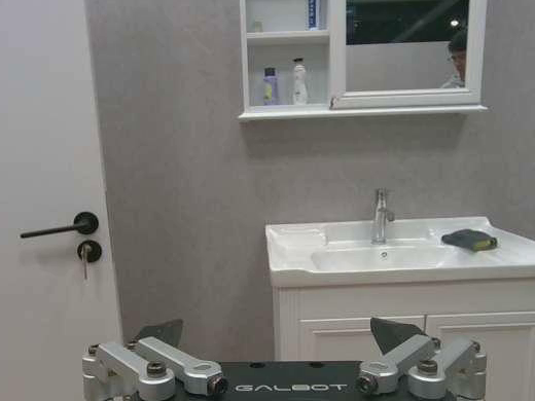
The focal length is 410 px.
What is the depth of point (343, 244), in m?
1.43
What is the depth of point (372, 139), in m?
1.42
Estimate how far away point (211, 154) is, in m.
1.42
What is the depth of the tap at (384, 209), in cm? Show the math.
Physical size ~ 19.1 cm
Endpoints: (381, 244), (386, 189)
Size in the image = sqrt((386 - 381)**2 + (244 - 189)**2) = 55 px
Distance = focal length * physical size / size in the image = 410 * 19.1 / 55 = 142.4 cm
